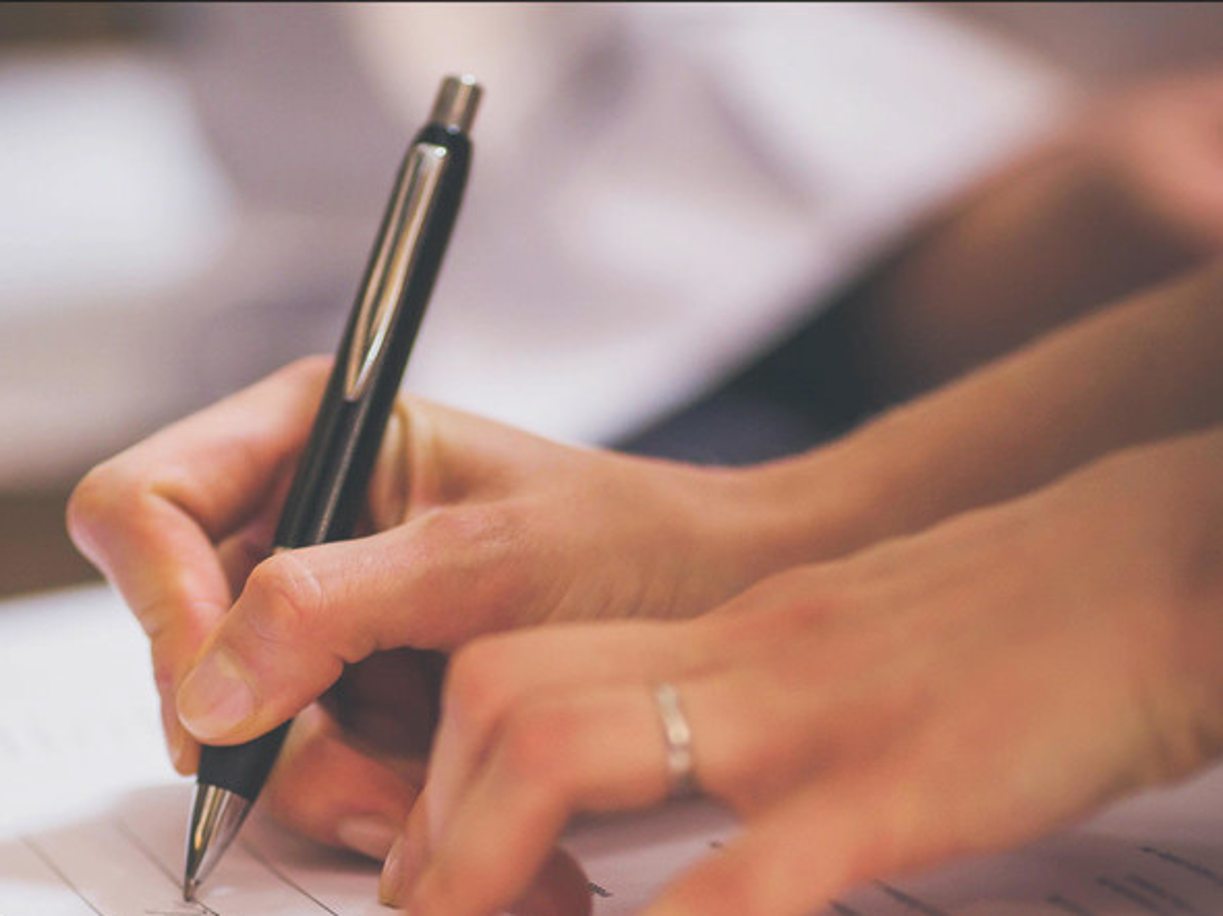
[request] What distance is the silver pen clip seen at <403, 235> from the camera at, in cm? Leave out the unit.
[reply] 33.1
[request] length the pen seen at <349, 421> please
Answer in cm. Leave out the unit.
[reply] 13.2
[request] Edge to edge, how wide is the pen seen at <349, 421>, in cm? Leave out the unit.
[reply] 0.9
